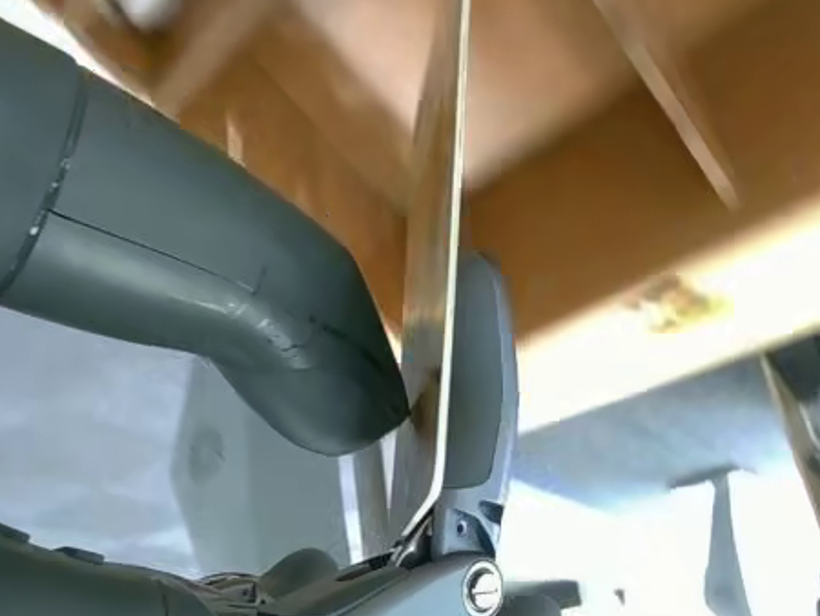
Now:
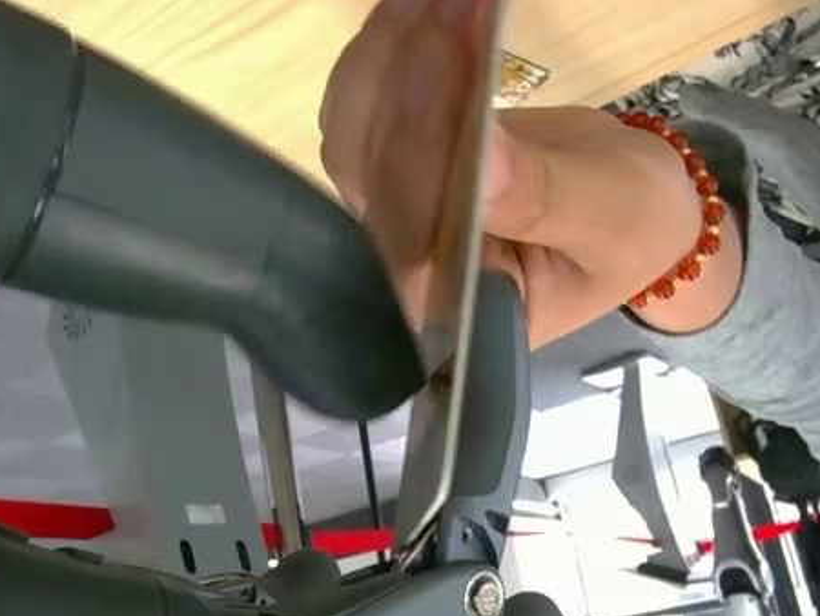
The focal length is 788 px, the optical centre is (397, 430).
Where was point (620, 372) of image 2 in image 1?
[709, 486]
